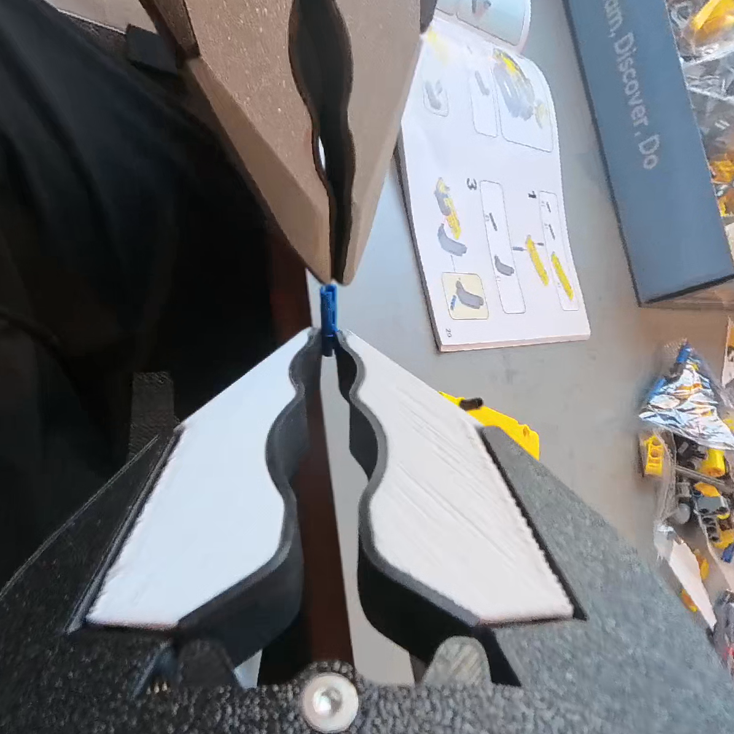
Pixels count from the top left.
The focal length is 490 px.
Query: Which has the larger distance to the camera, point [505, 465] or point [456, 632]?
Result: point [505, 465]
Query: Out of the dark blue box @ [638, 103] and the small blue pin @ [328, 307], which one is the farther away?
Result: the dark blue box
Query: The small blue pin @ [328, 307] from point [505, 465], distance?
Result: 0.075m
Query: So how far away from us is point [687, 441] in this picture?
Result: 0.306m
